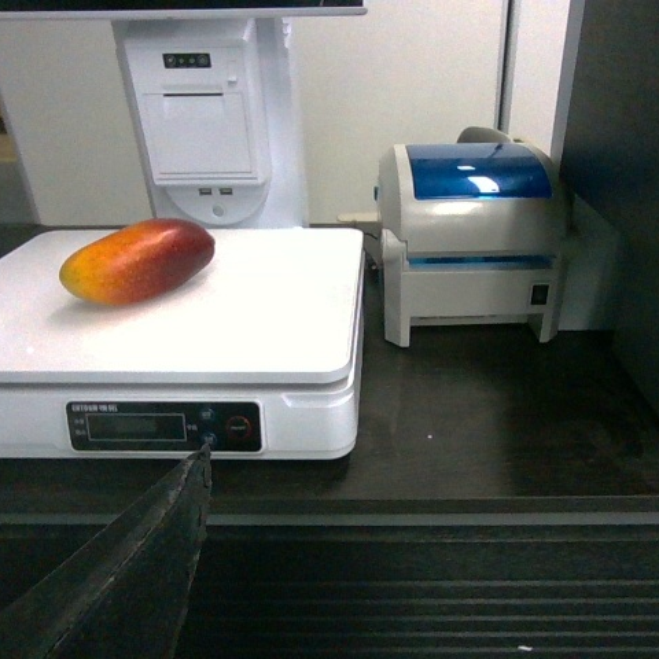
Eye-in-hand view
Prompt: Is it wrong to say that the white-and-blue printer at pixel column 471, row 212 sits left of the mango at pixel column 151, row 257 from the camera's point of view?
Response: yes

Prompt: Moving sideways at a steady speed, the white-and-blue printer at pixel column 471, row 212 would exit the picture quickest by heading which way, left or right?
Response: right

